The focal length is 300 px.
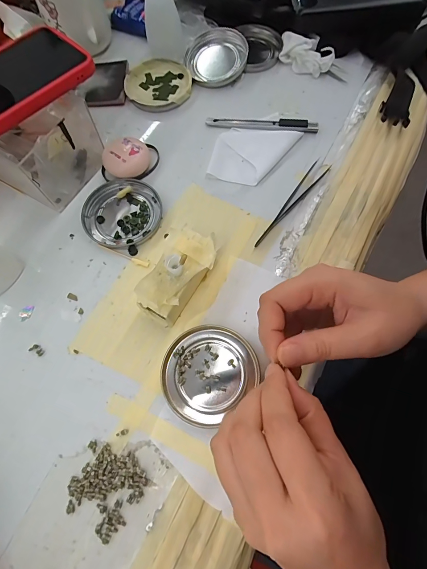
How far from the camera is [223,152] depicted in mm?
335

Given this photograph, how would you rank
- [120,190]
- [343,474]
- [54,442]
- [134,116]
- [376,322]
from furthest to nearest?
[134,116]
[120,190]
[54,442]
[376,322]
[343,474]

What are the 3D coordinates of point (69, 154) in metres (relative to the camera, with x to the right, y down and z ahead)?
(-0.144, -0.131, 0.303)

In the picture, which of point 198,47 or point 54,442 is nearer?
point 54,442

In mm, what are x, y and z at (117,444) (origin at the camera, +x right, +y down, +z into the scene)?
(-76, 127, 239)

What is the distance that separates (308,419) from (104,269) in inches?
8.65

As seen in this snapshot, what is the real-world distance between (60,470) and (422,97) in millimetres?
531

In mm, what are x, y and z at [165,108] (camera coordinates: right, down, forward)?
(-58, -210, 360)

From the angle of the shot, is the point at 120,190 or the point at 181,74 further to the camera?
the point at 181,74

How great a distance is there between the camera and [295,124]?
34.0 cm

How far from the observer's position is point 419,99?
1.165 feet

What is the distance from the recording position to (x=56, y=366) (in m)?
0.26

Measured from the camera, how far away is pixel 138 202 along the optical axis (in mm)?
317

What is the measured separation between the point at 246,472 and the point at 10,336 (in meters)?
0.24

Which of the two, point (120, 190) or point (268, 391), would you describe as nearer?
point (268, 391)

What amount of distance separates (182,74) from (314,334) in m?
0.36

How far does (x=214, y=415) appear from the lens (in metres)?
0.24

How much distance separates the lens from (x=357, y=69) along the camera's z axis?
380 millimetres

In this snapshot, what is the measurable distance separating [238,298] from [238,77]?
0.938 feet

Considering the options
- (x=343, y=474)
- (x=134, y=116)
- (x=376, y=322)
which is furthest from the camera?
(x=134, y=116)

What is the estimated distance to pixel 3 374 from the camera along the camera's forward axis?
25.9cm

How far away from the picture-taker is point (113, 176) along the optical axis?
32.2 centimetres

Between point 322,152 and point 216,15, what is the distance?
9.91 inches
